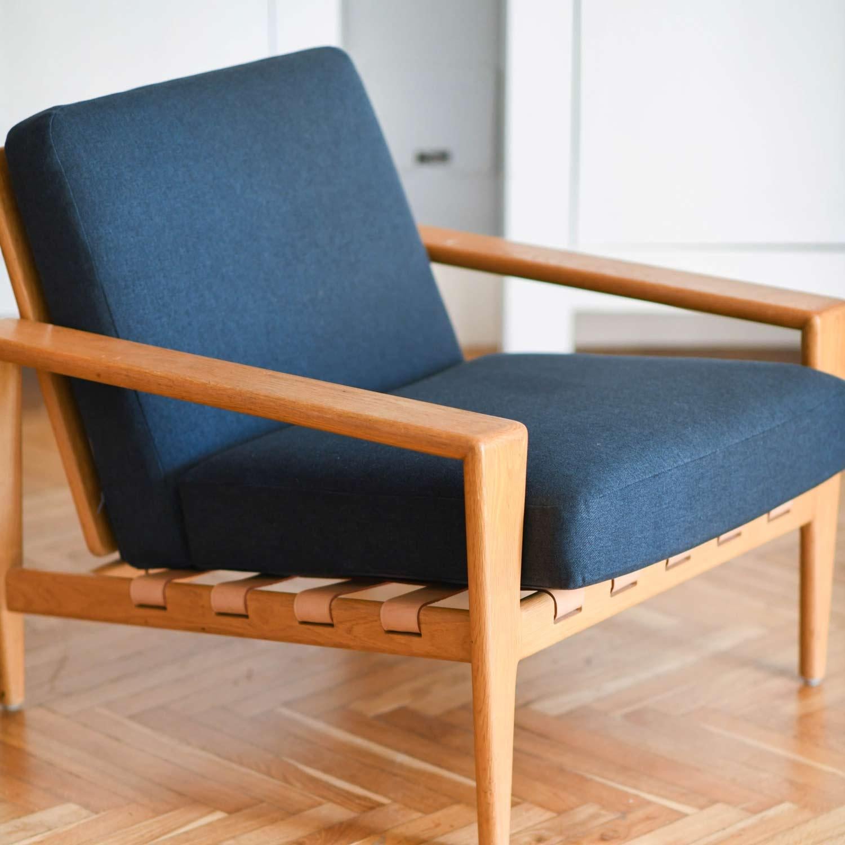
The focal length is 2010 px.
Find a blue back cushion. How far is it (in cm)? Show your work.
Location: (222, 255)
Endpoints: (121, 551), (302, 52)
Span in pixels = sqrt((302 - 121)^2 + (551 - 52)^2) = 531 px
Real span: about 68.8 cm
Distance = focal length * real span / span in pixels = 2010 * 68.8 / 531 = 260.4 cm
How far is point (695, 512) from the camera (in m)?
2.335
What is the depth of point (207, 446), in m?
2.504
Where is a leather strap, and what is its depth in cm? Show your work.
Location: (324, 599)
Endpoints: (293, 614), (388, 582)
Span in pixels = sqrt((388 - 293)^2 + (614 - 582)^2) = 100 px
Real span: about 11.7 cm
Distance = focal length * real span / span in pixels = 2010 * 11.7 / 100 = 235.2 cm
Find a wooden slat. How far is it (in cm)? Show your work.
Location: (656, 579)
Endpoints: (524, 637), (823, 485)
Span in pixels = sqrt((823 - 524)^2 + (637 - 485)^2) = 335 px
Real span: about 39.9 cm
Distance = focal length * real span / span in pixels = 2010 * 39.9 / 335 = 239.4 cm
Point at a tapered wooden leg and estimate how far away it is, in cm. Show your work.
Location: (819, 581)
Endpoints: (810, 684), (831, 478)
Span in pixels = sqrt((831 - 810)^2 + (684 - 478)^2) = 207 px
Real span: about 28.2 cm
Distance = focal length * real span / span in pixels = 2010 * 28.2 / 207 = 273.8 cm
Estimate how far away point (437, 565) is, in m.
2.273
